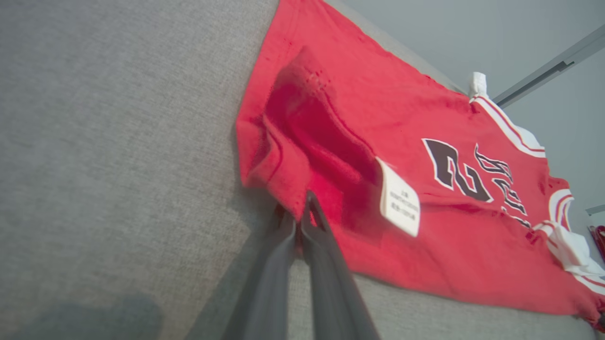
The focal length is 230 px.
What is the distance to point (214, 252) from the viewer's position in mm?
94

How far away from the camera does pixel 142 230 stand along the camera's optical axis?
8.5 cm

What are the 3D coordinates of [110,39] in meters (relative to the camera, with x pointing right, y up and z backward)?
(-0.094, 0.069, -0.108)

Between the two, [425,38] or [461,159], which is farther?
[425,38]

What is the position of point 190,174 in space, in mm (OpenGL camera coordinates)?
(-49, 2, -100)

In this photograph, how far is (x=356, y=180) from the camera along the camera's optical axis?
0.126 m

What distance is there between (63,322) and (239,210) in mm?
67

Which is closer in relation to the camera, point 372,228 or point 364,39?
point 372,228

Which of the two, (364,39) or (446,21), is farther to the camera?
(446,21)

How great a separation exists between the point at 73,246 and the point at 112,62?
0.083 metres

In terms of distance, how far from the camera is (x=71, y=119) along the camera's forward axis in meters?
0.087

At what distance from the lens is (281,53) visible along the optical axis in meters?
0.157

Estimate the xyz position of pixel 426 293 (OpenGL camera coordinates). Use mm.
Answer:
(75, -70, -139)

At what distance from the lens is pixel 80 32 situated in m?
0.103

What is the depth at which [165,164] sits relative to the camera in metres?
0.097

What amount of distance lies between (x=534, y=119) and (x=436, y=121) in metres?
0.842

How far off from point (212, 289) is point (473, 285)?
0.542 feet

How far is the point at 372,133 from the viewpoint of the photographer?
16.5 cm

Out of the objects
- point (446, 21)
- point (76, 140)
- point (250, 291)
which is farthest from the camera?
point (446, 21)

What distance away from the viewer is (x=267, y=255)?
0.230 feet

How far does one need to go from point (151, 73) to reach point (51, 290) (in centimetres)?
9.6

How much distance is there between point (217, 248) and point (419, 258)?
11.5 cm

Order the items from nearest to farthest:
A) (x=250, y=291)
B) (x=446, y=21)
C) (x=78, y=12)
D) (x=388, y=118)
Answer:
(x=250, y=291), (x=78, y=12), (x=388, y=118), (x=446, y=21)
